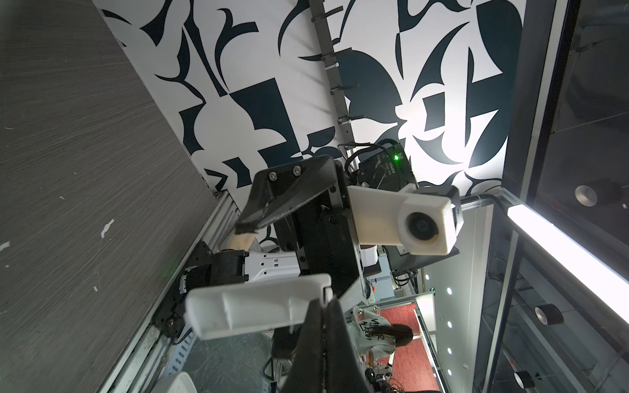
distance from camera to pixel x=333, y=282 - 17.5 cm
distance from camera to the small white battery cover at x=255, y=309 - 9.3 cm
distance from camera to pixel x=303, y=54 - 56.0 cm
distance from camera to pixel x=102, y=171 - 38.7 cm
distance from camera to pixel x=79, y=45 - 40.0 cm
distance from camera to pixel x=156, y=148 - 51.2 cm
